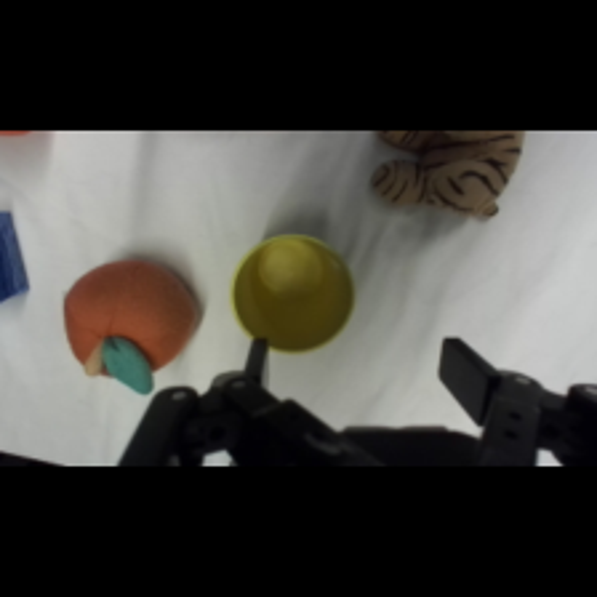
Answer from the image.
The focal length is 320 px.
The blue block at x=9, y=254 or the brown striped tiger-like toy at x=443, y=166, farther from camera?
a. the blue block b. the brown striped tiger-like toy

a.

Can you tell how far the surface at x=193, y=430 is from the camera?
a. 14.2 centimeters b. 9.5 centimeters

b.

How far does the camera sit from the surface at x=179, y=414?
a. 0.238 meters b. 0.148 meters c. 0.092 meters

c.

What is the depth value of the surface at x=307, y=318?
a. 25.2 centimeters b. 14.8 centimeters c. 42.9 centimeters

a.

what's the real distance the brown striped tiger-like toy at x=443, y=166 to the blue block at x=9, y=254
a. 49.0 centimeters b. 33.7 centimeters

b.

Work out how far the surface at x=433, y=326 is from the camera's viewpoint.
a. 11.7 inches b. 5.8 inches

a.

